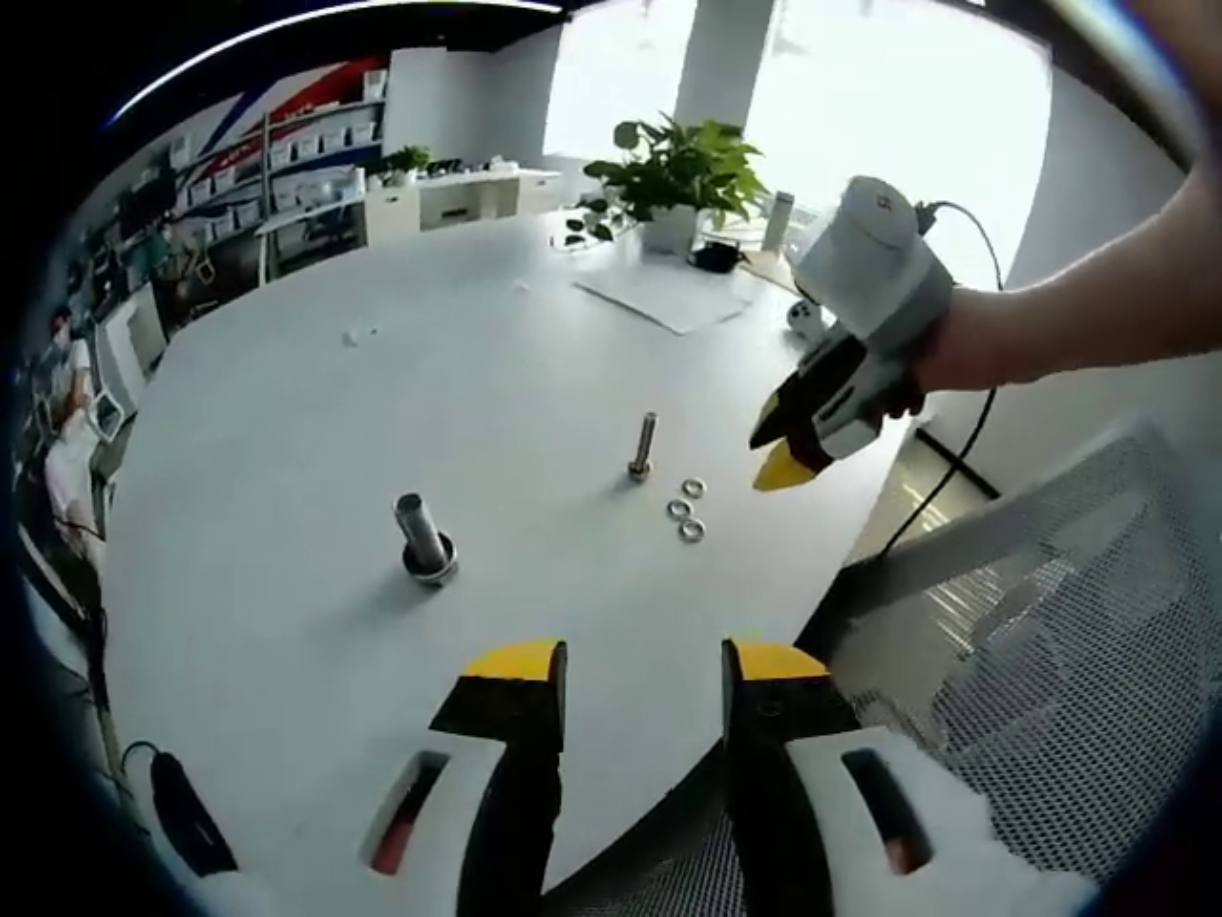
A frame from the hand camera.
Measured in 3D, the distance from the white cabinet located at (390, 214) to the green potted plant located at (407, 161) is six hundred seventy millimetres.
